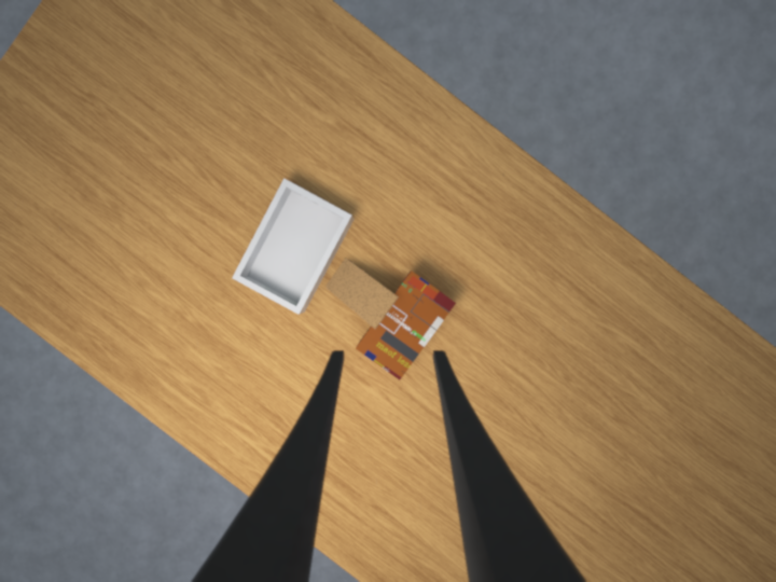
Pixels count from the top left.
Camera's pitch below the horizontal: 88°
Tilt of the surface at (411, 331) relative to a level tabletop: 0°
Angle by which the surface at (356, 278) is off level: 28°
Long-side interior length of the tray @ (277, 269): 133 mm
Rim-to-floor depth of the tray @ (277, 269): 23 mm
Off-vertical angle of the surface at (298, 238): 90°
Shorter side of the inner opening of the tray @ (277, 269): 85 mm
